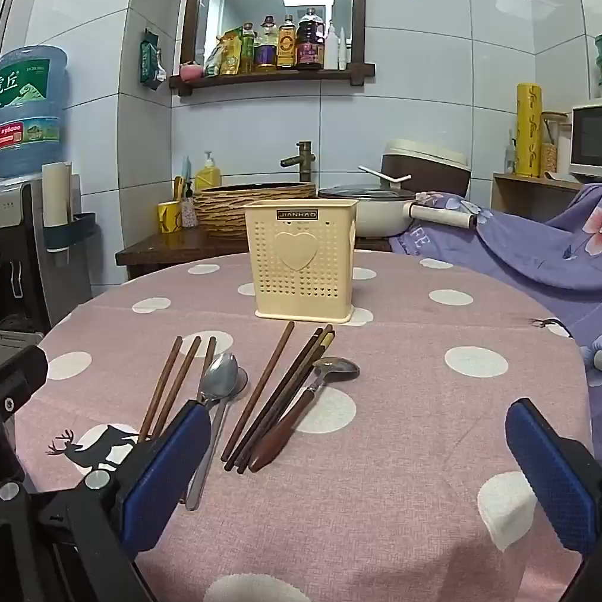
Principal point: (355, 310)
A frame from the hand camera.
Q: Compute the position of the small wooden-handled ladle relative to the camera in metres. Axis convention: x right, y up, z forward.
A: (-0.062, -0.111, 0.252)
